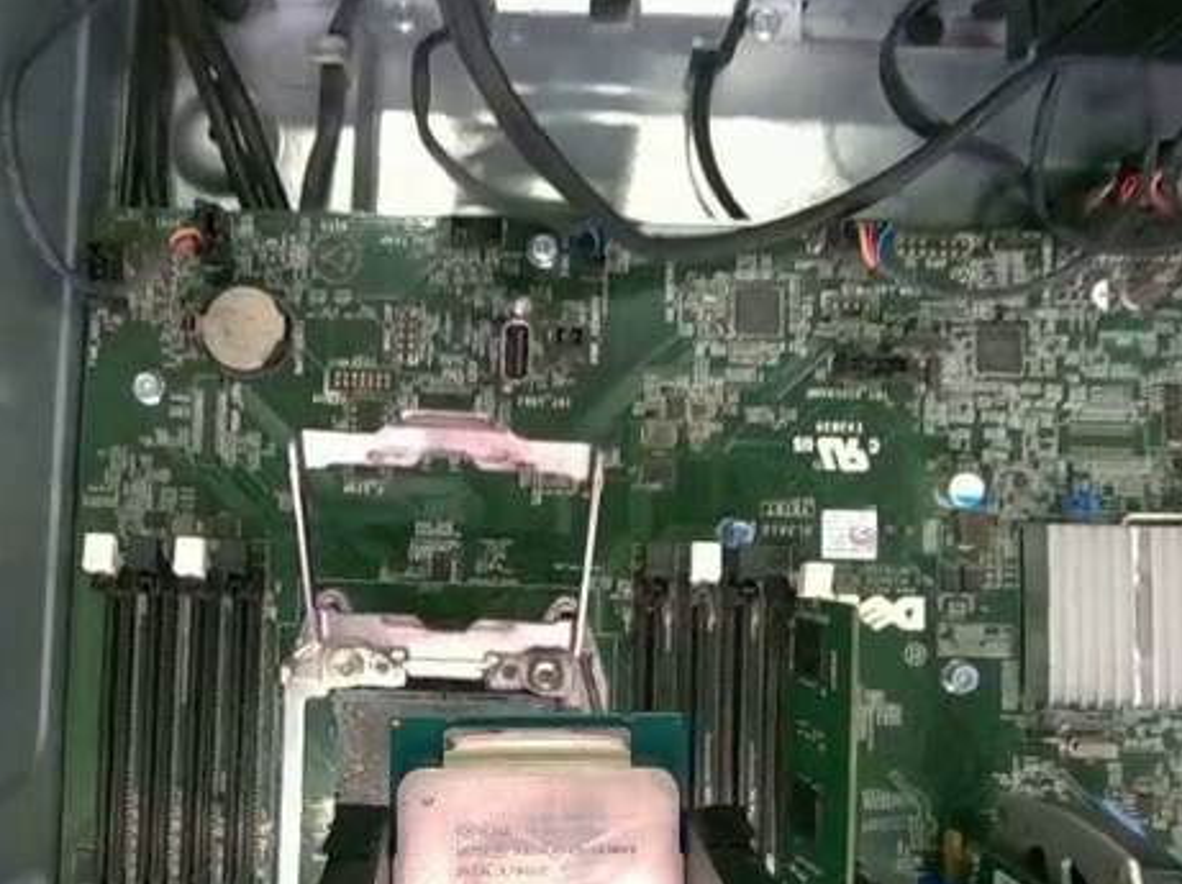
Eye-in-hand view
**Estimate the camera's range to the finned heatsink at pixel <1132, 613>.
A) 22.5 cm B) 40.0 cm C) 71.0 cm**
A

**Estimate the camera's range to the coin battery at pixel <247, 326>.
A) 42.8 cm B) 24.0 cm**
B

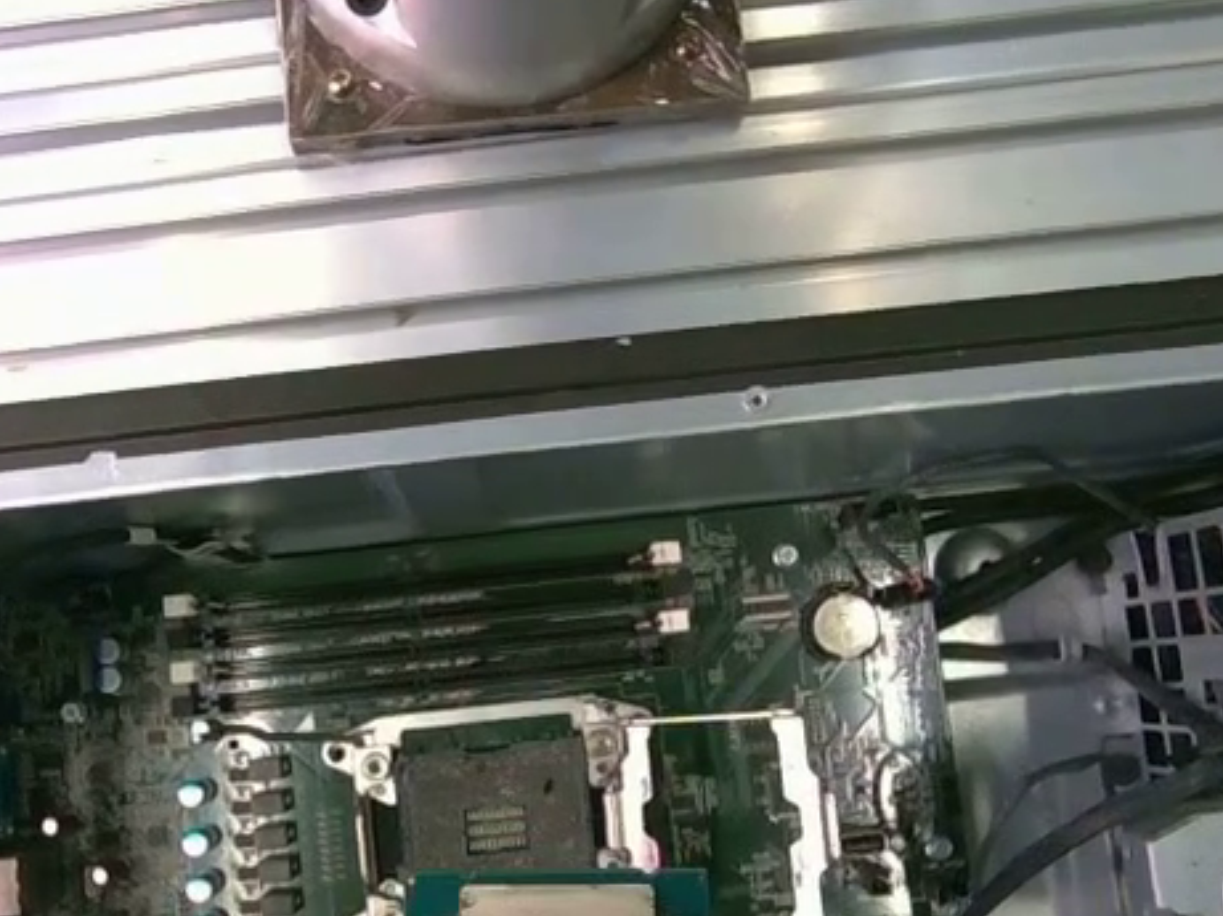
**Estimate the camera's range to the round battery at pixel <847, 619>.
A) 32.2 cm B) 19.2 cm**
A

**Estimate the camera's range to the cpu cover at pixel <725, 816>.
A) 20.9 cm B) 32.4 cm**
B

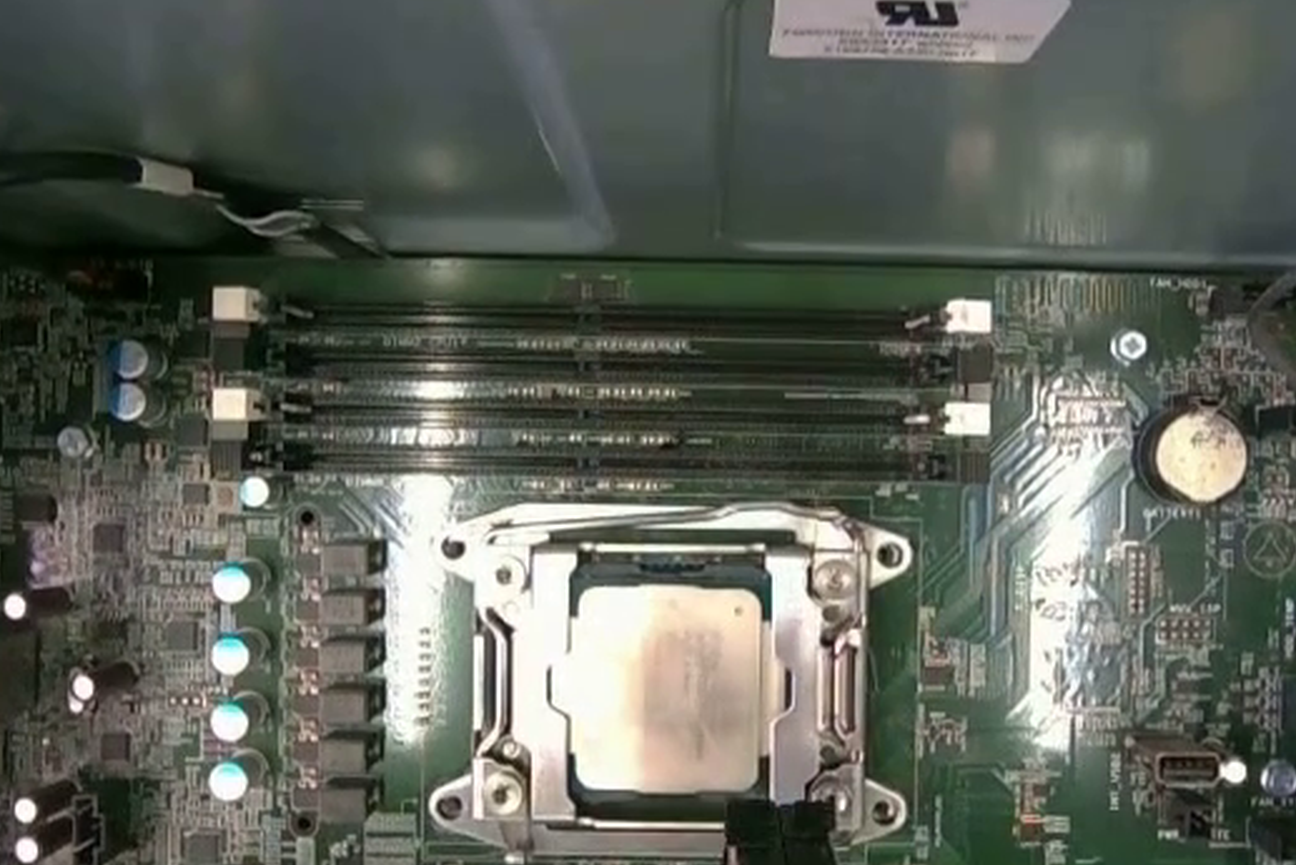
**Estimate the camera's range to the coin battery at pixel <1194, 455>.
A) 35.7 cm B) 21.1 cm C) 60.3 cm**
B

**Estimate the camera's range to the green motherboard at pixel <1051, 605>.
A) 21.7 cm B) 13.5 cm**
A

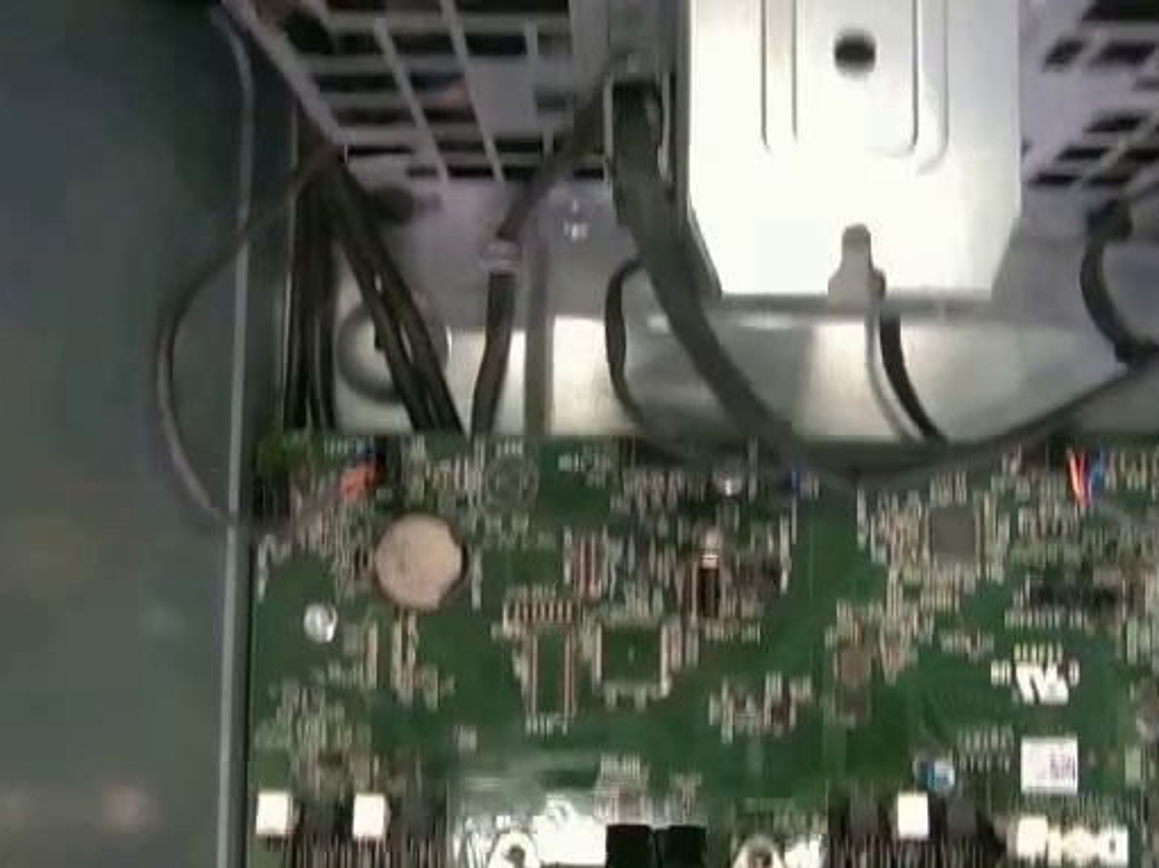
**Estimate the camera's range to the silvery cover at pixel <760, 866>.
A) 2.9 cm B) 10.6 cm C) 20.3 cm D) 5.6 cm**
C

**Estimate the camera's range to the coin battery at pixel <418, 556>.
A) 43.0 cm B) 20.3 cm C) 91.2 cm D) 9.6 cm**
B

